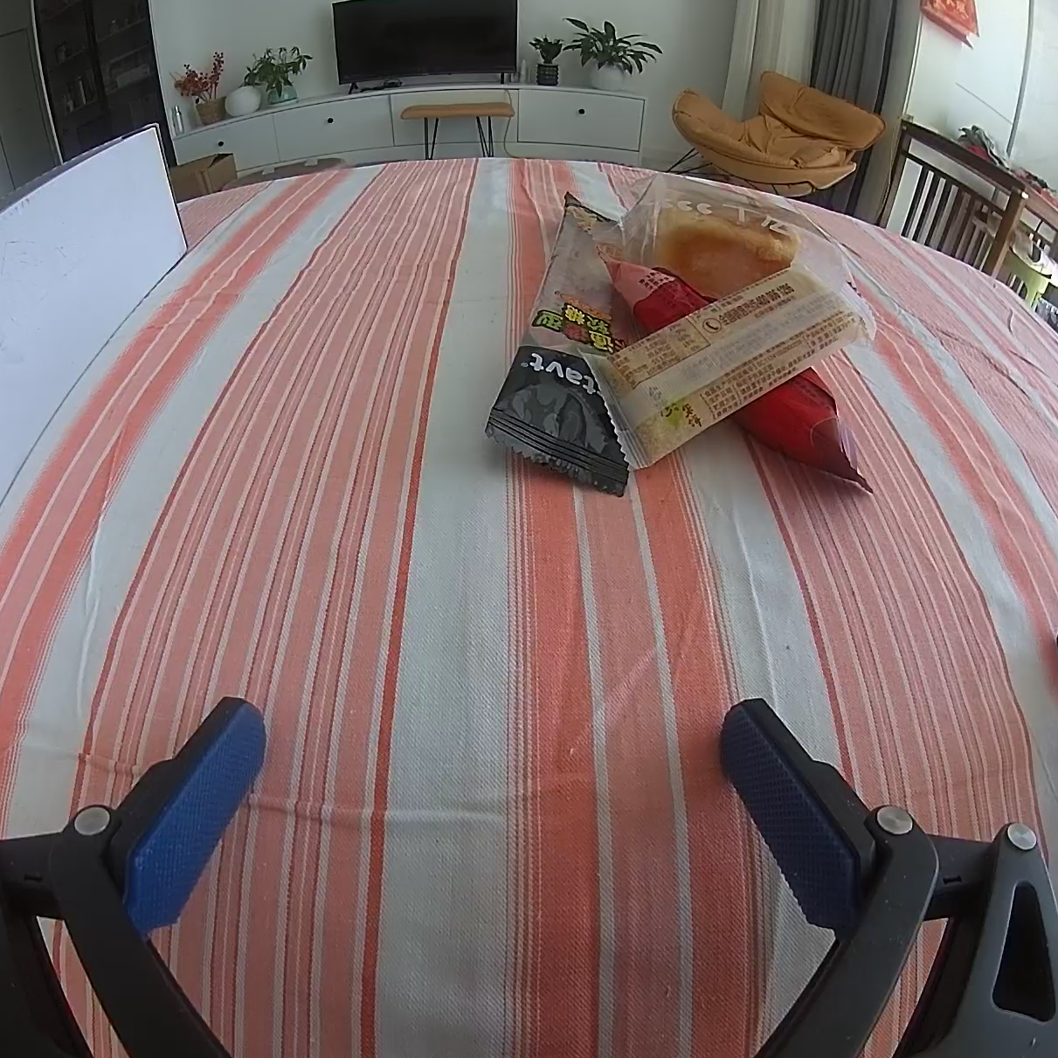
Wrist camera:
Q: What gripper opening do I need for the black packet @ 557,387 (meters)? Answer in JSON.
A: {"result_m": 0.036}
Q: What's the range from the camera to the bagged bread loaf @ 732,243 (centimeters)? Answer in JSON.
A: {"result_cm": 18.0}
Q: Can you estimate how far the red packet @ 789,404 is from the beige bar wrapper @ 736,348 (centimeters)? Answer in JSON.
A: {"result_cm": 2.4}
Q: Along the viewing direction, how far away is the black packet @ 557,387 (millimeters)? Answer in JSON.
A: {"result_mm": 153}
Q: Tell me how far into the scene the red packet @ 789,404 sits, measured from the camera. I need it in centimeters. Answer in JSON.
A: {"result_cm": 14.2}
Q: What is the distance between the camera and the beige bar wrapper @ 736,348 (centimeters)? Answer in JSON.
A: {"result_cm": 14.3}
